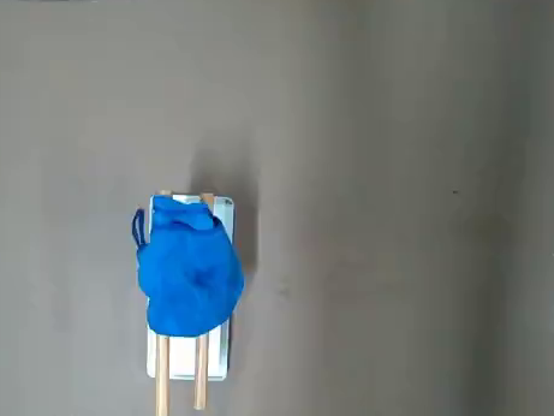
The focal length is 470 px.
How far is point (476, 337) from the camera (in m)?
0.62
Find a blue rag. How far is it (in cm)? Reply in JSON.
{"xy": [189, 274], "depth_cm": 45.4}
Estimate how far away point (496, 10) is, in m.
0.57
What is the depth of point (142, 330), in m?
0.62
